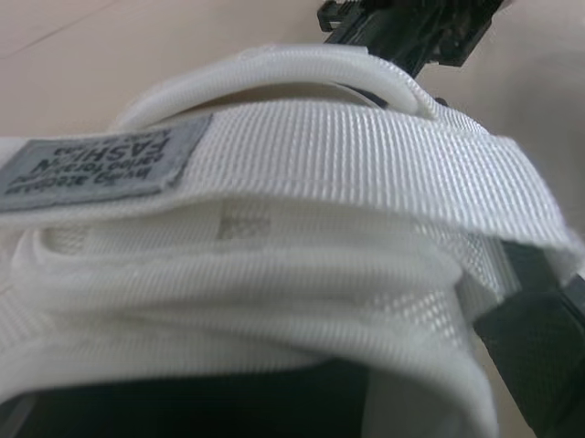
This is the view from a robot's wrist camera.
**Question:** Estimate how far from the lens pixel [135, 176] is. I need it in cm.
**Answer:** 6.4 centimeters.

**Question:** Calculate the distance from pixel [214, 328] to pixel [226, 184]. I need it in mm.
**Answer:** 30 millimeters.

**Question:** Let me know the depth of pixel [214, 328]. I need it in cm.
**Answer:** 7.5 centimeters.

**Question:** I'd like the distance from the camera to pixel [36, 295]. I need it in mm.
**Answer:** 75 millimeters.

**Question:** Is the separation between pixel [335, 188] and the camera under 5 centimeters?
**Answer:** No.

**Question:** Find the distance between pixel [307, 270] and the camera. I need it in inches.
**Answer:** 2.9 inches.

